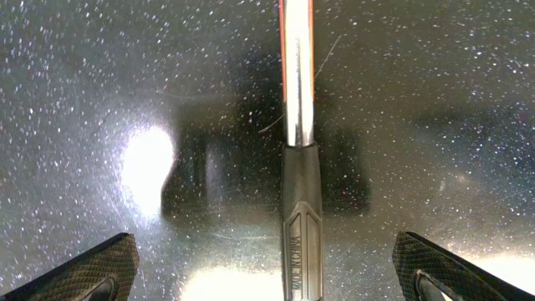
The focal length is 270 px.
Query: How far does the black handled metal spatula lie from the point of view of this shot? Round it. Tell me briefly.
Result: The black handled metal spatula sits 10 cm from the camera.
